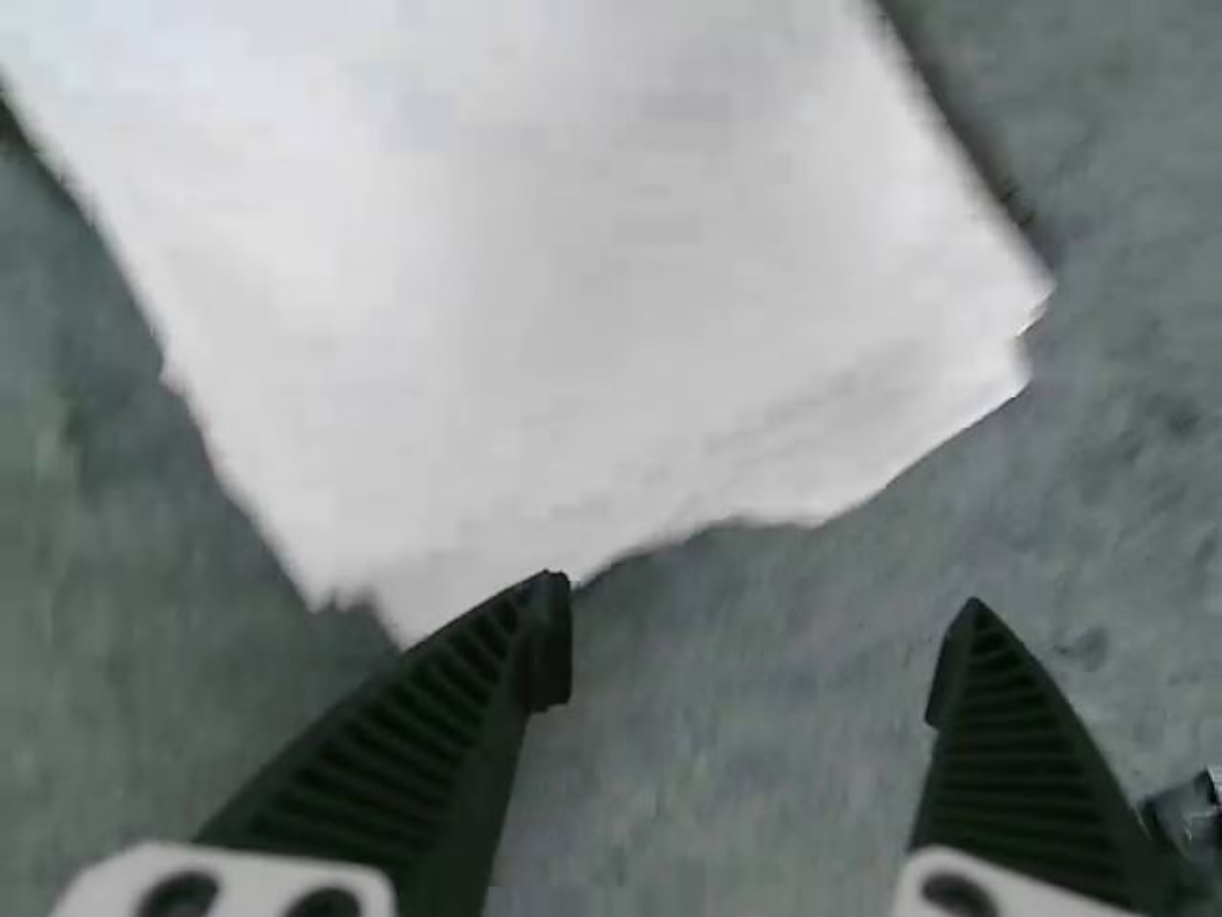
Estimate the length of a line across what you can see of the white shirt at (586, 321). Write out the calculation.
Actual size ~ 22.9 cm
Endpoints: (147, 321), (1033, 321)
Apparent size = 1033 - 147 = 886 px
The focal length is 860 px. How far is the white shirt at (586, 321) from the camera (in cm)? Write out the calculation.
Depth = focal length * actual size / apparent size = 860 * 22.9 / 886 = 22.2 cm
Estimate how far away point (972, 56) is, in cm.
23.2
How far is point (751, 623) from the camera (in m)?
0.234
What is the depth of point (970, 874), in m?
0.070
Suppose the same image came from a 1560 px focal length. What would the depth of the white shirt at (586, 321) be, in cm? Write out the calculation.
Depth = focal length * actual size / apparent size = 1560 * 22.9 / 886 = 40.3 cm
